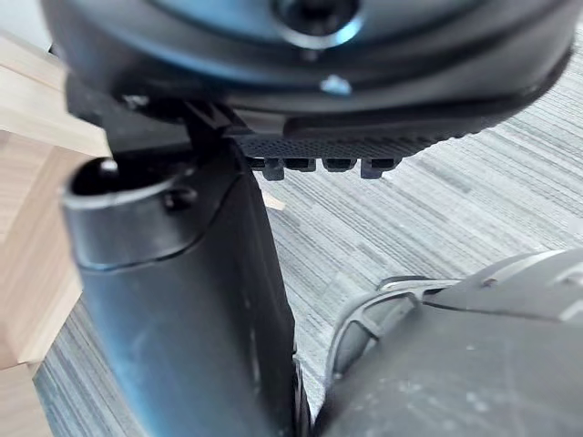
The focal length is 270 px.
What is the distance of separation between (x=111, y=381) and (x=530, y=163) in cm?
122.6

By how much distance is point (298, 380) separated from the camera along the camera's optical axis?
8.3 centimetres

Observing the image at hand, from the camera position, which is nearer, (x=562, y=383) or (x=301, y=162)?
(x=562, y=383)

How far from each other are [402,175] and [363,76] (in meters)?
0.599

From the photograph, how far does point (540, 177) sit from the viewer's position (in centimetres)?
51.4

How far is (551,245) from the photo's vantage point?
0.497m

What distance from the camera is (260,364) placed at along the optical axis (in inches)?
2.42

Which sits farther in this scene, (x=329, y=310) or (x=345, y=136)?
(x=329, y=310)

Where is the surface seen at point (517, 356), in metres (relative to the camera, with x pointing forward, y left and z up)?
(0.080, -0.064, -0.039)

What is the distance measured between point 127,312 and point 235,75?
0.154 ft

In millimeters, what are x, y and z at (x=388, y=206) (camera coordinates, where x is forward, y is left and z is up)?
(606, -200, 39)

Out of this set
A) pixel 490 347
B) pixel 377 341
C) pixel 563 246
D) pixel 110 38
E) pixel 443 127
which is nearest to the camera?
pixel 110 38

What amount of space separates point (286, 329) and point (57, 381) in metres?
1.247

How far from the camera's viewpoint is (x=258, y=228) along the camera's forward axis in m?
0.069

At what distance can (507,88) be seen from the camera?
0.181 ft

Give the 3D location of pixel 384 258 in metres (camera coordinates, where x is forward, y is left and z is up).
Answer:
(0.597, -0.189, -0.075)

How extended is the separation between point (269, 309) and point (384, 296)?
10.8cm

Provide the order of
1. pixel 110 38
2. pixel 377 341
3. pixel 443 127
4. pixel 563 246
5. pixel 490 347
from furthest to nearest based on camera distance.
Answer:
pixel 563 246 → pixel 377 341 → pixel 490 347 → pixel 443 127 → pixel 110 38

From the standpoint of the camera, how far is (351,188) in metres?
0.639

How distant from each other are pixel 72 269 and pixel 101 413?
45.8 centimetres

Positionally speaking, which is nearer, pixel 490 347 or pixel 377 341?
pixel 490 347

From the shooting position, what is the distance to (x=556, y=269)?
4.71 inches

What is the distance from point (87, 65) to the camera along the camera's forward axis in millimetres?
49
